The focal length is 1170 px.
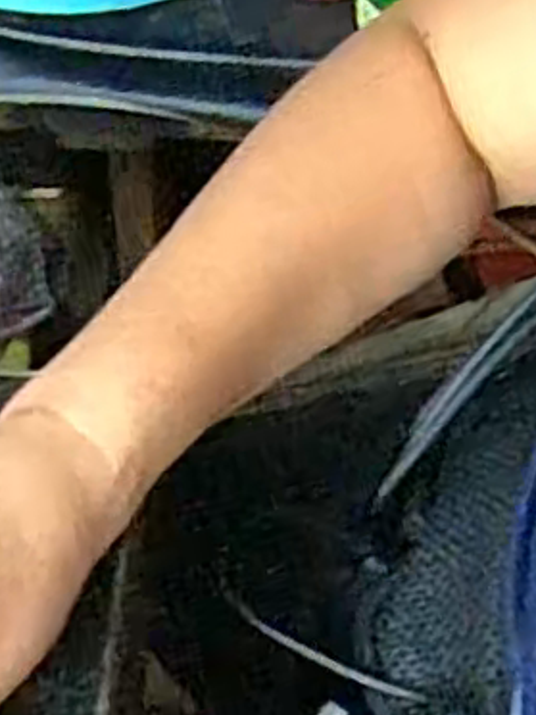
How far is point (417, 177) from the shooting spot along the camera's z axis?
0.392 metres

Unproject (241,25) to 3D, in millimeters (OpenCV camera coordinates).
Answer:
(-16, -193, 664)

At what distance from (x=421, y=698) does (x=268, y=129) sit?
187 mm

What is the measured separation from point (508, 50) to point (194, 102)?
31.4cm

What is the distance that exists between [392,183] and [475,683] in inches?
6.10

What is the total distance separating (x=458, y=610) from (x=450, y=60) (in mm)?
177

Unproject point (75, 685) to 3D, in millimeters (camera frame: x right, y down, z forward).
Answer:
(-53, 89, 343)

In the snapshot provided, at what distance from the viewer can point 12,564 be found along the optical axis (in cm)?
30.2

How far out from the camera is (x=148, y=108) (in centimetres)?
66.0

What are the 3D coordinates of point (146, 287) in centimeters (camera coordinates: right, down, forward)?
(-3.8, -2.2, 36.5)

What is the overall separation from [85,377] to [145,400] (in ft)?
0.061

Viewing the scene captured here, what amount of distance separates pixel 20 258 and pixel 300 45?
496 millimetres

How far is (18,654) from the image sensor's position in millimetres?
303

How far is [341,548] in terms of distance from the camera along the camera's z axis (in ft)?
1.465

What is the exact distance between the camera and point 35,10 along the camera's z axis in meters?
0.634

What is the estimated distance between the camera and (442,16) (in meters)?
0.395

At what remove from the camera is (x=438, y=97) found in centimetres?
38.6

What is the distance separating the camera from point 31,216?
108.2 cm
